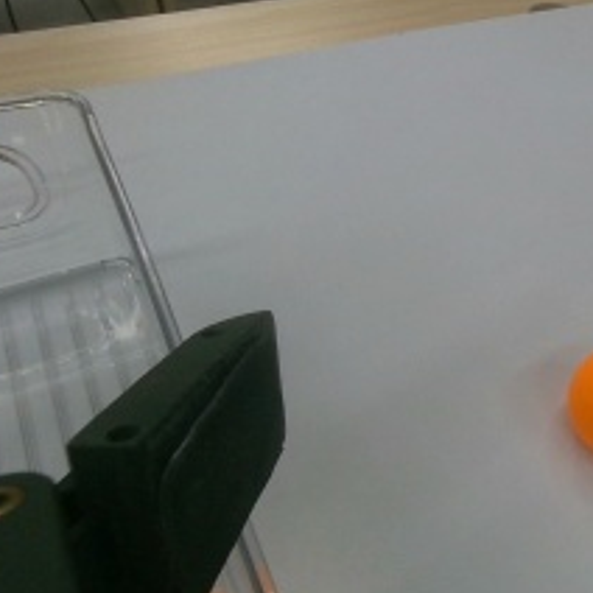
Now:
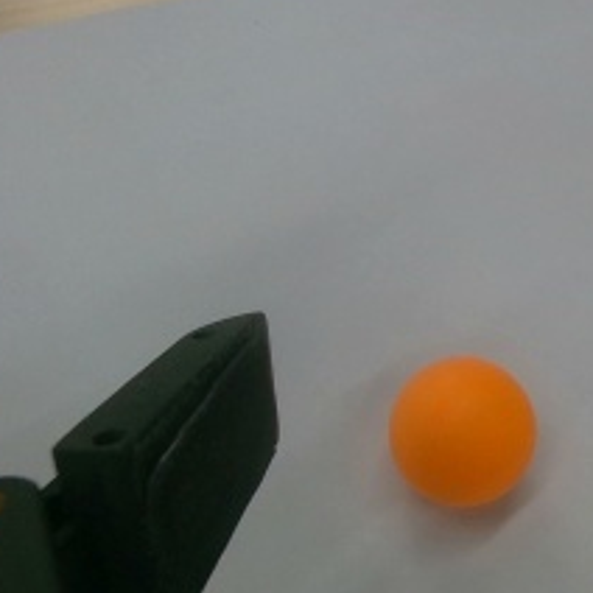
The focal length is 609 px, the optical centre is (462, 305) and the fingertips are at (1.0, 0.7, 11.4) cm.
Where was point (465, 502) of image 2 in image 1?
out of view
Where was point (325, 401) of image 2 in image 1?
[508, 373]
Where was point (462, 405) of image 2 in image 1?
out of view
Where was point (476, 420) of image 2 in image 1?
out of view
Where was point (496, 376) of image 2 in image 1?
out of view
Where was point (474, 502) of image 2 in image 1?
out of view
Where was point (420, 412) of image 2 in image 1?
out of view
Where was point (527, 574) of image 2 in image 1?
out of view
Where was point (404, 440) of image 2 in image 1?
[579, 407]
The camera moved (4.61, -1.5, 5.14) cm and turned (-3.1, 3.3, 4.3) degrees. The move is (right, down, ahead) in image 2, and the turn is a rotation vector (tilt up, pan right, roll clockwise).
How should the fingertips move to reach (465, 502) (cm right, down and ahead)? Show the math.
In image 1: out of view, so can't triangulate
Depth ≈ 15.7 cm
Right of the camera = (x - centre x) · depth / focal length = (465 - 462) · 15.7 / 609 = 0.1 cm
Down from the camera = (y - centre y) · depth / focal length = (502 - 305) · 15.7 / 609 = 5.1 cm
Offset = (right, down, depth) - fingertips = (0.1, 5.1, 15.7) - (1.0, 0.7, 11.4) = (-0.9, 4.4, 4.3) cm
Would closing now pinch that exact spot? no
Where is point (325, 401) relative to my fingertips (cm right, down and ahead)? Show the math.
In image 1: (508, 373)
Lens distortion: small
With the camera's turn undone = (508, 373) rotated by (3.1, -3.3, -4.3) degrees = (476, 337)
Shift in x = 476 - 325 = 151 px
Pixels from centre = 476 - 462 = 14 px
Depth = (focal length · move right - pixels from centre · move ahead) / shift = (609 · 4.61 - 14 · 5.14) / 151 = (2807.49 - 71.96) / 151 = 2735.53 / 151 = 18.1 cm
Right of the camera = (x - centre x) · depth / focal length = (325 - 462) · 18.1 / 609 = -4.1 cm
Down from the camera = (y - centre y) · depth / focal length = (401 - 305) · 18.1 / 609 = 2.9 cm
Offset = (right, down, depth) - fingertips = (-4.1, 2.9, 18.1) - (1.0, 0.7, 11.4) = (-5.1, 2.2, 6.7) cm
Would closing now pinch that exact spot? no
